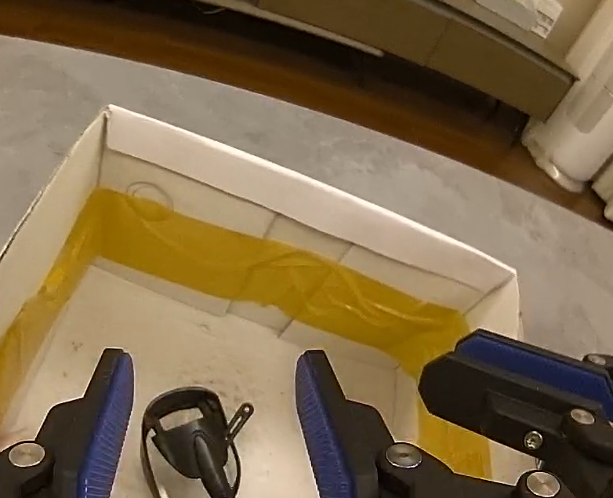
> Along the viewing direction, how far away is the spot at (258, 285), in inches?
10.3 inches.
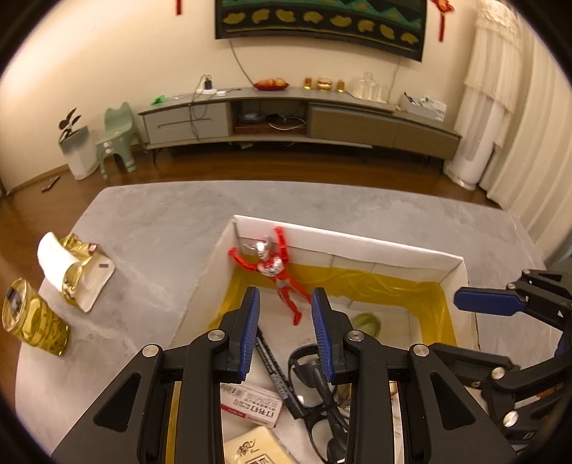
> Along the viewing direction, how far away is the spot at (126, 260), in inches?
11.3 inches.
